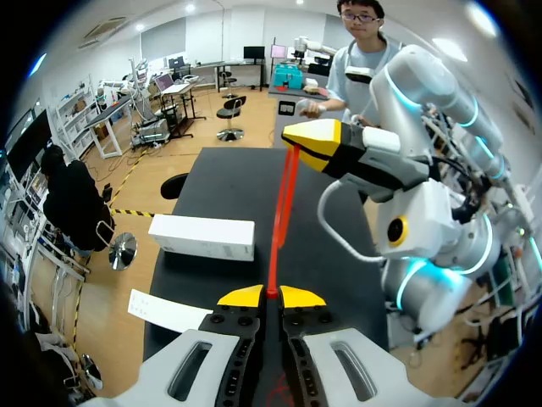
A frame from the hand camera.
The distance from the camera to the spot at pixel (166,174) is 1.78 meters.
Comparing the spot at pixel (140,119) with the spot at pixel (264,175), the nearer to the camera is the spot at pixel (264,175).
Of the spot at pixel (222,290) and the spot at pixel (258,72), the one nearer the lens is the spot at pixel (222,290).
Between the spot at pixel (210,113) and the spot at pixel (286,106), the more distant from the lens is the spot at pixel (210,113).
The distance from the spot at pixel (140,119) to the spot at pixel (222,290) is 4.04 meters.
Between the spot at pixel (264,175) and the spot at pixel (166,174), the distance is 1.65 meters.
